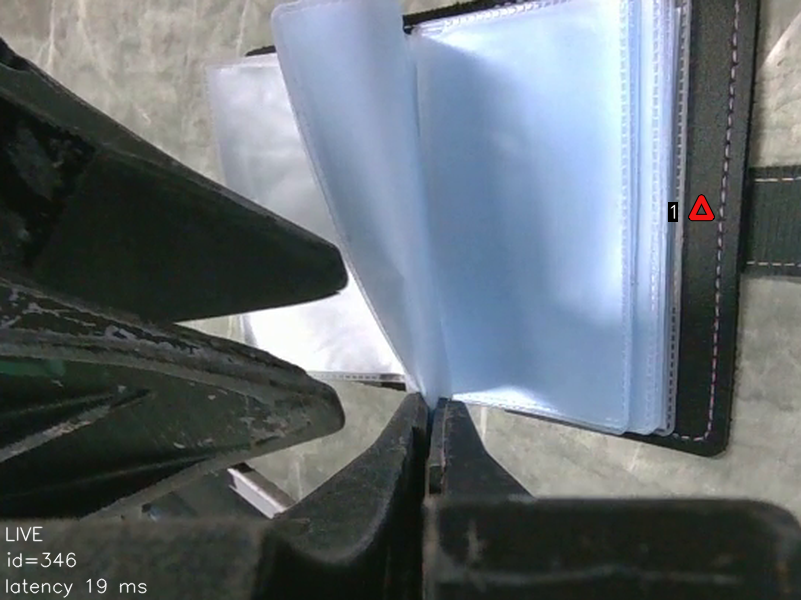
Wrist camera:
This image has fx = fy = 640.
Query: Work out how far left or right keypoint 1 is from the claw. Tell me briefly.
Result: Probably 5.6 centimetres right.
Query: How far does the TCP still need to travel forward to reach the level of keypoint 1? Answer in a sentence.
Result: That'd be 2.6 centimetres.
